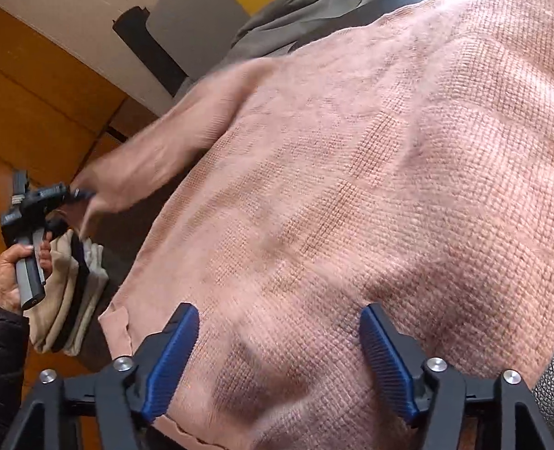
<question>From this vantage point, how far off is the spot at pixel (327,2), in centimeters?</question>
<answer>About 62.6 cm.</answer>
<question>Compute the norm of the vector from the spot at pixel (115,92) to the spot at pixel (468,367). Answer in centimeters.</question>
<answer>179.2 cm</answer>
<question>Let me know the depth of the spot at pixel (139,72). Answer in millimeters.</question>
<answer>I'd estimate 1281 mm.</answer>
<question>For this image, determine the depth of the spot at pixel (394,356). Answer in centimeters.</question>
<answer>Roughly 7.9 cm.</answer>
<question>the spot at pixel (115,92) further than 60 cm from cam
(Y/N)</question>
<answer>Y.</answer>
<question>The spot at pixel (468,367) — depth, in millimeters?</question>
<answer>Roughly 75 mm from the viewpoint.</answer>
